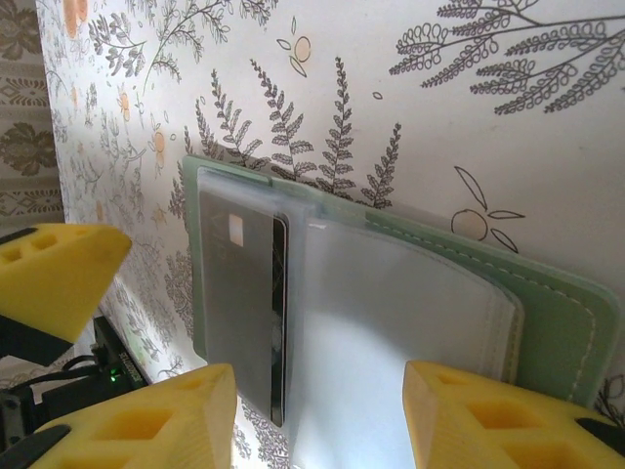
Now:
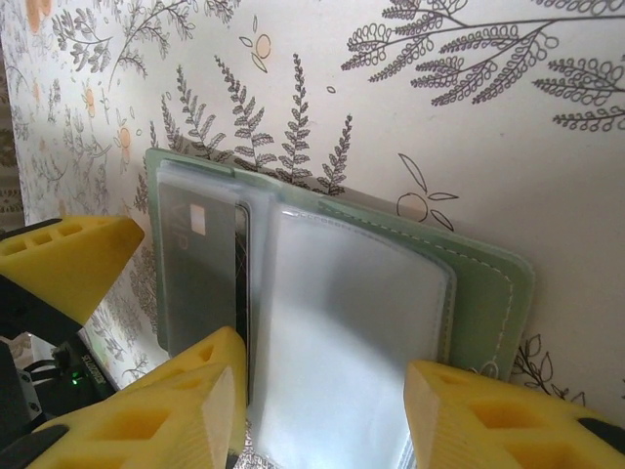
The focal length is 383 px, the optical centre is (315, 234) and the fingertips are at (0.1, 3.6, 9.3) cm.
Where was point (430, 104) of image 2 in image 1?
[492, 112]
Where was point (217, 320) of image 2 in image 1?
[252, 331]
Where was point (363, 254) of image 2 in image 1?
[414, 274]
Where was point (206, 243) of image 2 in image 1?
[244, 254]
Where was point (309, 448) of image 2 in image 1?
out of view
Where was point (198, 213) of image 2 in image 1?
[236, 223]
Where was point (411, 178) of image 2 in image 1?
[469, 193]
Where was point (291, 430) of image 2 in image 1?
[327, 440]
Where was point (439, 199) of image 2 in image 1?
[502, 218]
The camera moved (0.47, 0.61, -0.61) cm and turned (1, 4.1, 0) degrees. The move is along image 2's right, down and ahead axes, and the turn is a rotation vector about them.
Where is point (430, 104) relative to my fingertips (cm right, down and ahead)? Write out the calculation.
Same point in image 1: (492, 112)
Lens distortion: small
With the camera's turn undone = (492, 112) rotated by (-1, -4.1, 0) degrees = (459, 123)
Parallax in x = 459 − 430 = 29 px
Pixels from centre = 459 − 315 = 144 px
Depth = (focal length × move right − pixels from centre × move ahead) / parallax = (383 × 0.47 − 144 × (-0.61)) / 29 = (180.01 − (-87.84)) / 29 = 267.85 / 29 = 9.2 cm
Right of the camera = (x − centre x) × depth / focal length = (430 − 315) × 9.2 / 383 = 2.8 cm
Down from the camera = (y − centre y) × depth / focal length = (104 − 234) × 9.2 / 383 = -3.1 cm
From the fingertips = (right, down, depth) − fingertips = (2.8, -3.1, 9.2) − (0.1, 3.6, 9.3) = (2.7, -6.7, -0.1) cm
Between the fingers? no
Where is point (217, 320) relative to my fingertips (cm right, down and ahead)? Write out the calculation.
Same point in image 1: (252, 331)
Lens distortion: small
With the camera's turn undone = (252, 331) rotated by (-1, -4.1, 0) degrees = (223, 340)
Parallax in y = 340 − 320 = 20 px
Pixels from centre = 340 − 234 = 106 px
Depth = (focal length × move down − pixels from centre × move ahead) / parallax = (383 × 0.61 − 106 × (-0.61)) / 20 = (233.63 − (-64.66)) / 20 = 298.29 / 20 = 14.9 cm
Right of the camera = (x − centre x) × depth / focal length = (217 − 315) × 14.9 / 383 = -3.8 cm
Down from the camera = (y − centre y) × depth / focal length = (320 − 234) × 14.9 / 383 = 3.3 cm
From the fingertips = (right, down, depth) − fingertips = (-3.8, 3.3, 14.9) − (0.1, 3.6, 9.3) = (-3.9, -0.3, 5.6) cm
Between the fingers? no
